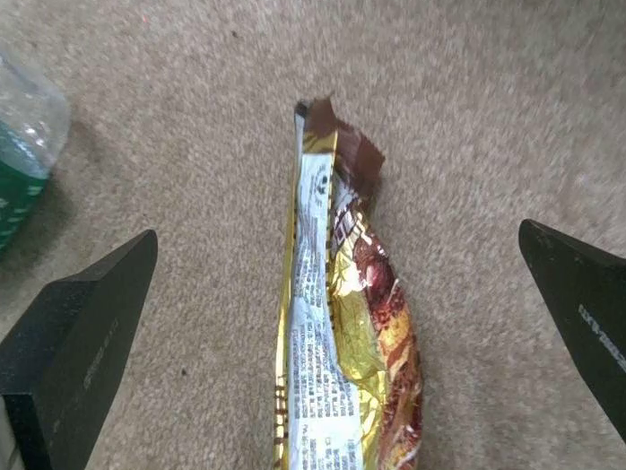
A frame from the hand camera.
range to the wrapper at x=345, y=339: 19.6 cm
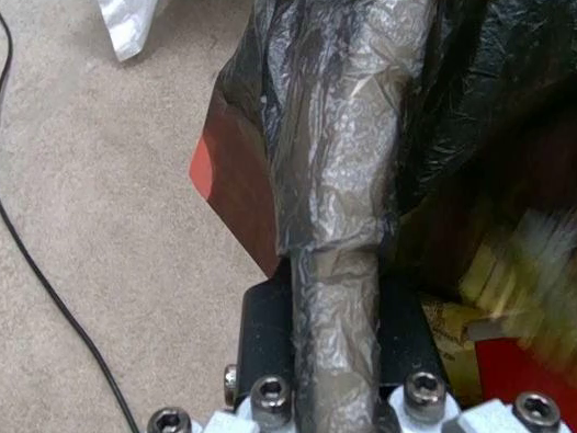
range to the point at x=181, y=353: 58.2 cm
